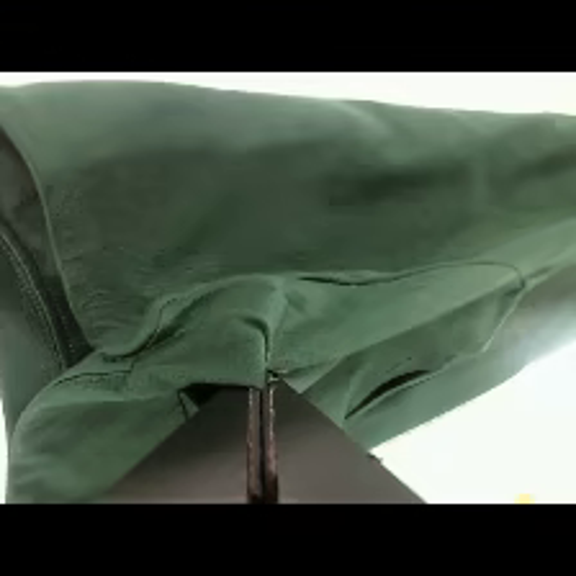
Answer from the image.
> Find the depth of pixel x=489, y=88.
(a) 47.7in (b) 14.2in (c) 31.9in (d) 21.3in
b
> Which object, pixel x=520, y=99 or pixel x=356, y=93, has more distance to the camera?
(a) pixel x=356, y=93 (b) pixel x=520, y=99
b
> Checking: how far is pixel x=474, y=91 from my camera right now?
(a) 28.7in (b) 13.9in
b
